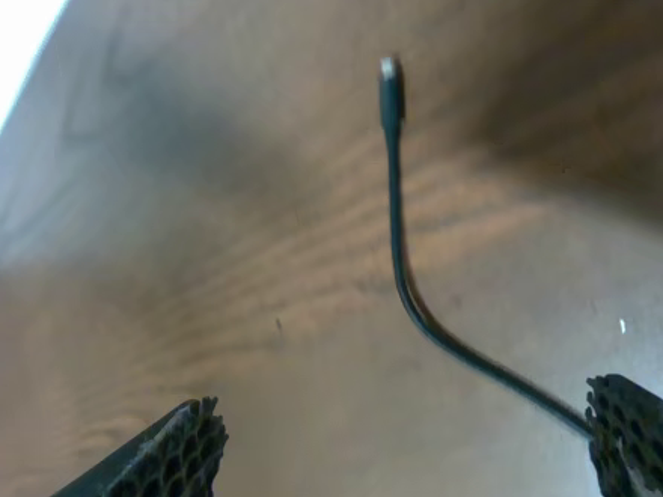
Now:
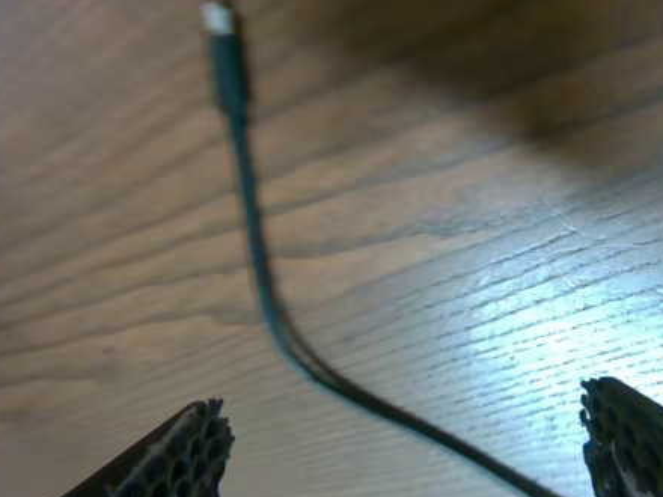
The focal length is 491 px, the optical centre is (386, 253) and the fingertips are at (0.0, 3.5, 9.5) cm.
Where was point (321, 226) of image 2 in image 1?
[444, 206]
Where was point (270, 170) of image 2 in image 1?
[411, 166]
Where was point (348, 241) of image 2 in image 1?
[462, 216]
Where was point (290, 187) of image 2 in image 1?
[424, 178]
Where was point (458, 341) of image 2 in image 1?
[541, 304]
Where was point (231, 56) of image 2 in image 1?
[393, 91]
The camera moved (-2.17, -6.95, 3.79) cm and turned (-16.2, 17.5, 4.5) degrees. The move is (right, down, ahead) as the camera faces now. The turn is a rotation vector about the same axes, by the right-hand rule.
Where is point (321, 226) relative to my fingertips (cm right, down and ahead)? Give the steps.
Match in image 1: (444, 206)
Lens distortion: small
Corrected for the turn = (444, 206) rotated by (16.2, -17.5, -4.5) degrees = (280, 57)
Parallax in y = 57 - 226 = -169 px
Pixels from centre = 57 - 253 = -196 px
Depth = (focal length · move down - pixels from centre · move ahead) / parallax = (491 · (-6.95) - (-196) · 3.79) / (-169) = (-3412.45 - (-742.84)) / (-169) = -2669.61 / (-169) = 15.8 cm
Right of the camera = (x - centre x) · depth / focal length = (321 - 386) · 15.8 / 491 = -2.1 cm
Down from the camera = (y - centre y) · depth / focal length = (226 - 253) · 15.8 / 491 = -0.9 cm
From the fingertips = (right, down, depth) - fingertips = (-2.1, -0.9, 15.8) - (0.0, 3.5, 9.5) = (-2.1, -4.4, 6.3) cm
Between the fingers? no
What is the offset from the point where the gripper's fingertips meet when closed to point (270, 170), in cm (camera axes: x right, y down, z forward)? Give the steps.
Match in image 1: (411, 166)
Lens distortion: small
Corrected for the turn = (411, 166) rotated by (16.2, -17.5, -4.5) degrees = (238, 8)
Parallax in y = 8 - 170 = -162 px
Pixels from centre = 8 - 253 = -245 px
Depth = (focal length · move down - pixels from centre · move ahead) / parallax = (491 · (-6.95) - (-245) · 3.79) / (-162) = (-3412.45 - (-928.55)) / (-162) = -2483.9 / (-162) = 15.3 cm
Right of the camera = (x - centre x) · depth / focal length = (270 - 386) · 15.3 / 491 = -3.6 cm
Down from the camera = (y - centre y) · depth / focal length = (170 - 253) · 15.3 / 491 = -2.6 cm
From the fingertips = (right, down, depth) - fingertips = (-3.6, -2.6, 15.3) - (0.0, 3.5, 9.5) = (-3.6, -6.1, 5.8) cm
Between the fingers? no
